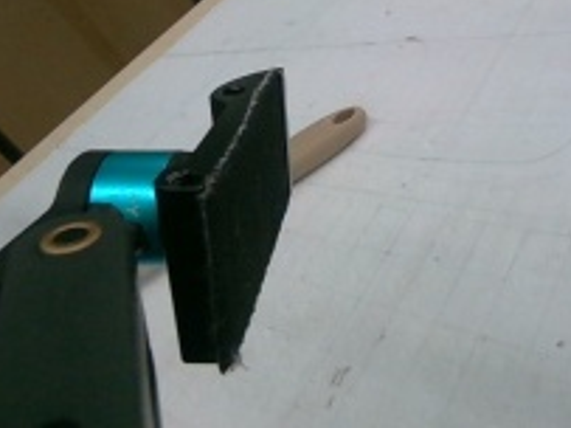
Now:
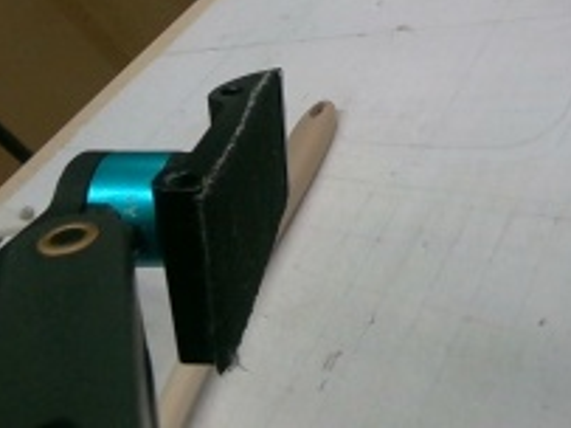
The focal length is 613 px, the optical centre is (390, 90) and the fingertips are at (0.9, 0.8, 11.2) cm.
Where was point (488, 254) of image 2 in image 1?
[503, 272]
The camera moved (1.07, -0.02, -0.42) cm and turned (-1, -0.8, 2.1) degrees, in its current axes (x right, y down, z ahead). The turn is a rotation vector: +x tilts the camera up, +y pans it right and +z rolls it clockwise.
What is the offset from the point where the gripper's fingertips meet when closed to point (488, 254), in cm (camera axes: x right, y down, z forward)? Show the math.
Same point in image 1: (503, 272)
Lens distortion: small
Without the rotation = (503, 272) rotated by (1, 0.8, -2.1) degrees = (518, 257)
Shift in x = 518 - 488 = 30 px
Pixels from centre = 518 - 390 = 128 px
Depth = (focal length * move right - pixels from centre * move ahead) / shift = (613 * 1.07 - 128 * (-0.42)) / 30 = (655.91 - (-53.76)) / 30 = 709.67 / 30 = 23.7 cm
Right of the camera = (x - centre x) * depth / focal length = (488 - 390) * 23.7 / 613 = 3.8 cm
Down from the camera = (y - centre y) * depth / focal length = (254 - 90) * 23.7 / 613 = 6.3 cm
From the fingertips = (right, down, depth) - fingertips = (3.8, 6.3, 23.7) - (0.9, 0.8, 11.2) = (2.9, 5.5, 12.5) cm
Would the fingertips close on that exact spot? no
